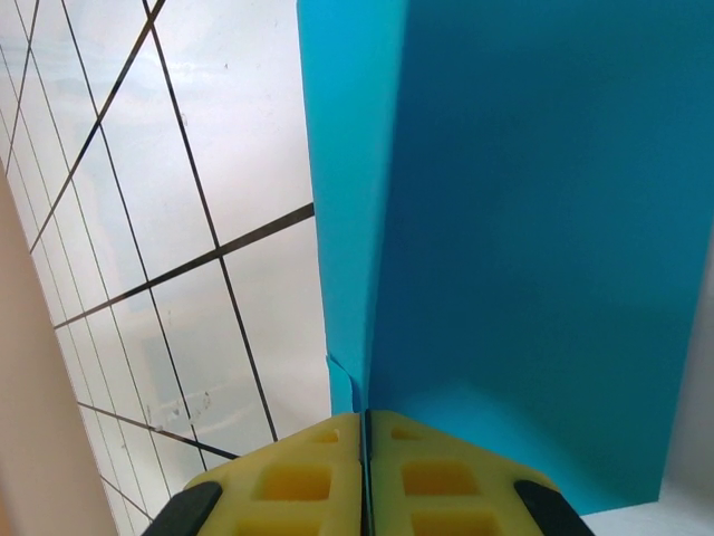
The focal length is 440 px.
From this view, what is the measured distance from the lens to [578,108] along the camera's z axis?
75 millimetres

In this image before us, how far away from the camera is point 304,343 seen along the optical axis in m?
0.156

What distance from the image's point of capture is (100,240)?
0.313m

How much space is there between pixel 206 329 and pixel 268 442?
6.1 centimetres

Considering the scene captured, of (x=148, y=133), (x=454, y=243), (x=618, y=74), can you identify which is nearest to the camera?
(x=618, y=74)

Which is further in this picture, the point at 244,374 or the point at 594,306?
the point at 244,374

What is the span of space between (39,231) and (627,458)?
0.565 m

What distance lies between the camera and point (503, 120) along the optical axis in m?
0.081

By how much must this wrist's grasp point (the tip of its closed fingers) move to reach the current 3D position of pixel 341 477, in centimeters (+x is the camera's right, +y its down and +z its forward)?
(-0.4, -0.4, -2.9)

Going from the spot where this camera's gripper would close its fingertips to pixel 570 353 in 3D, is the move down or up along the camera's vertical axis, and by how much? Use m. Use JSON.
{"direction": "up", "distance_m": 0.019}

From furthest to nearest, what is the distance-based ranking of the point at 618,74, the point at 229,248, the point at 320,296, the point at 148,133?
the point at 148,133 → the point at 229,248 → the point at 320,296 → the point at 618,74

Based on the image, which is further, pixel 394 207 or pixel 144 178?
pixel 144 178

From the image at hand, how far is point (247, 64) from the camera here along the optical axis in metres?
0.142

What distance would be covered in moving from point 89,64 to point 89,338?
269mm

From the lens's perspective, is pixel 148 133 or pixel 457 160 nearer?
pixel 457 160

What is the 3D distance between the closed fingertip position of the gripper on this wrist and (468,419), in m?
0.024

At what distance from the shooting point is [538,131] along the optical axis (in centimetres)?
7.9

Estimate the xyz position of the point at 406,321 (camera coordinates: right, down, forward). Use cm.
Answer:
(1.1, 1.1, 10.1)

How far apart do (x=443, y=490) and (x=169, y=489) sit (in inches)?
13.25

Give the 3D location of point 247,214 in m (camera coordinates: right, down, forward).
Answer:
(-0.041, -0.021, 0.164)

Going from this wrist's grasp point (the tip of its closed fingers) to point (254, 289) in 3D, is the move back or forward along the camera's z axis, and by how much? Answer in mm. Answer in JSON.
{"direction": "forward", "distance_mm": 79}

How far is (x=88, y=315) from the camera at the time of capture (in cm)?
39.7

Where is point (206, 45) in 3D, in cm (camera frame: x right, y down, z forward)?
(-5.4, -8.1, 15.6)

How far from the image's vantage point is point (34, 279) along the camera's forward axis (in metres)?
0.581

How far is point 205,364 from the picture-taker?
0.741ft

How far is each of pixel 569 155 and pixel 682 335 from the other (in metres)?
0.037

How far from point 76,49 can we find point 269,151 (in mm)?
197
